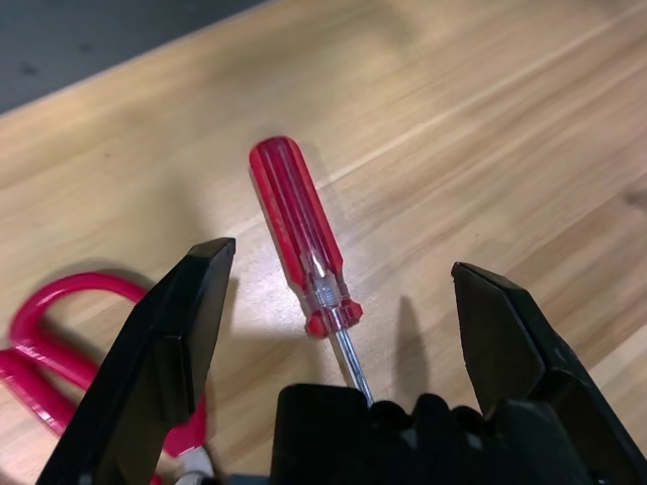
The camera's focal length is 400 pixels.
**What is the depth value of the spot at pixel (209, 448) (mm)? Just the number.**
158

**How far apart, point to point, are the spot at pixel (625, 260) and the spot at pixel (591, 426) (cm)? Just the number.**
13.7

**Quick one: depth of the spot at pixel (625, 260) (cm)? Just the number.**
17.4

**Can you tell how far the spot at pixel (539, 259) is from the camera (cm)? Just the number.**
17.5

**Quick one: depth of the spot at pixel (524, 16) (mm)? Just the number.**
205

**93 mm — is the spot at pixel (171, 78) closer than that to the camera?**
no

